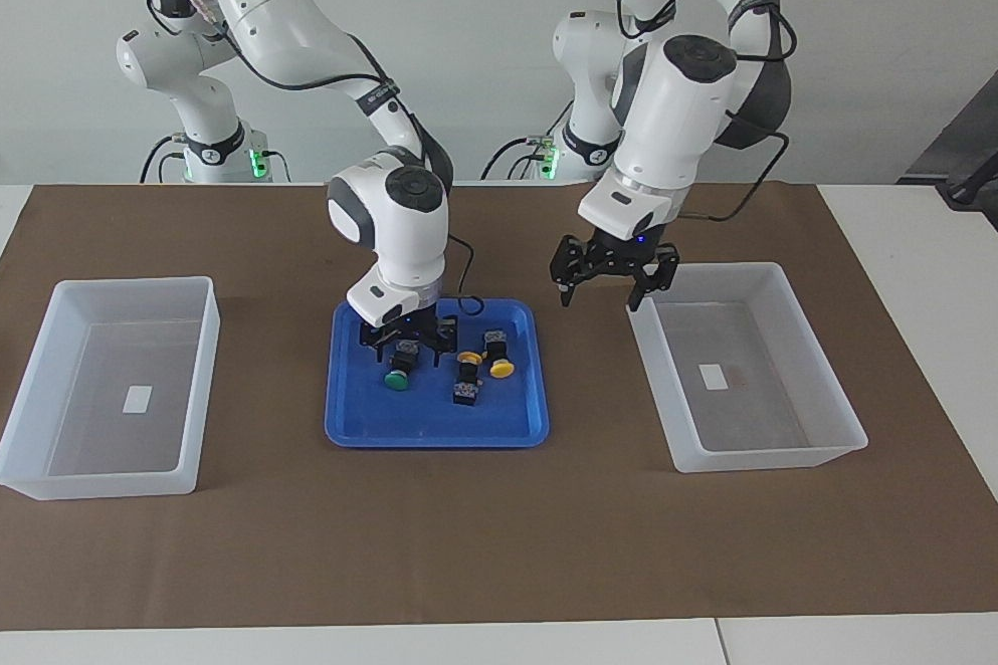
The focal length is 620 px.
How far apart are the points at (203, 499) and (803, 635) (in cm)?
80.9
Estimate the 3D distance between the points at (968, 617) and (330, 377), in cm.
91.5
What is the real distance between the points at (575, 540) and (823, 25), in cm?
163.7
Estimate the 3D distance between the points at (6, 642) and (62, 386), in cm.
35.4
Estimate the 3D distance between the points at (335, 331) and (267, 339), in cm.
11.5
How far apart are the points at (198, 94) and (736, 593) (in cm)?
118.9
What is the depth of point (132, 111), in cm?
182.3
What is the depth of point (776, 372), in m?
1.004
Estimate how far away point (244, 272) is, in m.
1.106
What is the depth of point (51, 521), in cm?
84.5
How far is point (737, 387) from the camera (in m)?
0.990
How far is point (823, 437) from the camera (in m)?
0.923
